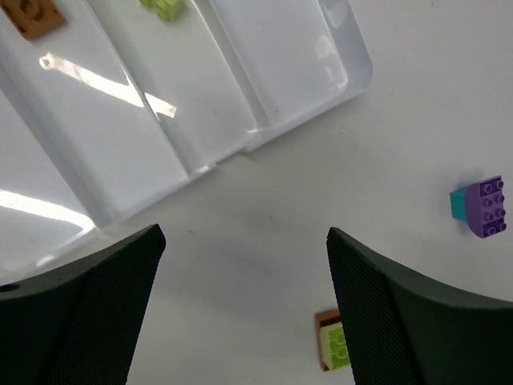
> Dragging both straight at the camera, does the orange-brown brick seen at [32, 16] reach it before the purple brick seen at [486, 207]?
Yes
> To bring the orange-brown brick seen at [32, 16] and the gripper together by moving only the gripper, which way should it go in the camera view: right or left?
Left
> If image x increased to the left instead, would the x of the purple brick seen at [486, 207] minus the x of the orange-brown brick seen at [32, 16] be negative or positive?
Negative
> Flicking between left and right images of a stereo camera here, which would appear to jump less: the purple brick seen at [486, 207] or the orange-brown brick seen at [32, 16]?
The purple brick
